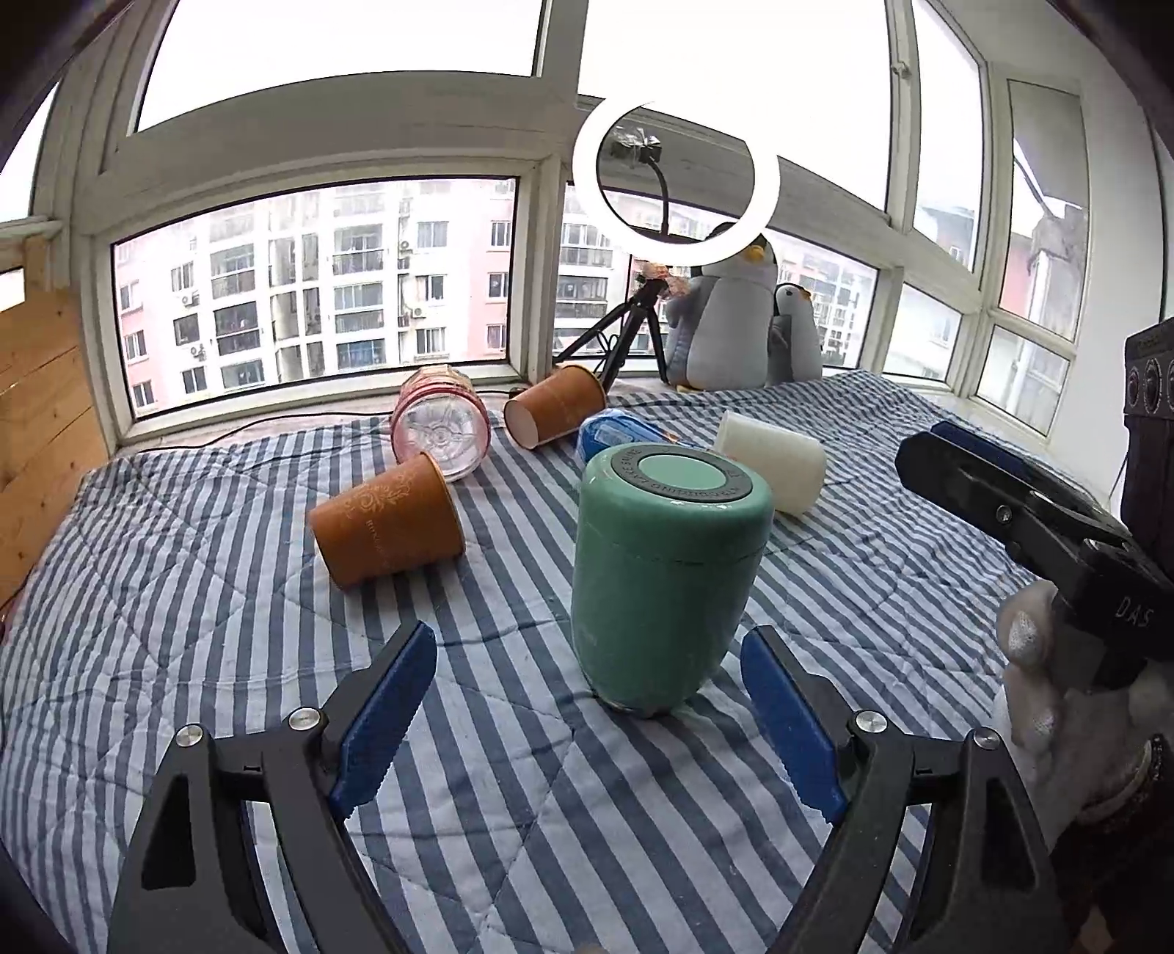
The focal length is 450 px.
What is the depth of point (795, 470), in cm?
35.3
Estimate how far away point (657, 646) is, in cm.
16.8
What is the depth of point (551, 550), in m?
0.31
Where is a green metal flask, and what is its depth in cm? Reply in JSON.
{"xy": [674, 525], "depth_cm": 14.4}
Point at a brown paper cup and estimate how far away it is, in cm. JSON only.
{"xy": [397, 521], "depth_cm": 24.2}
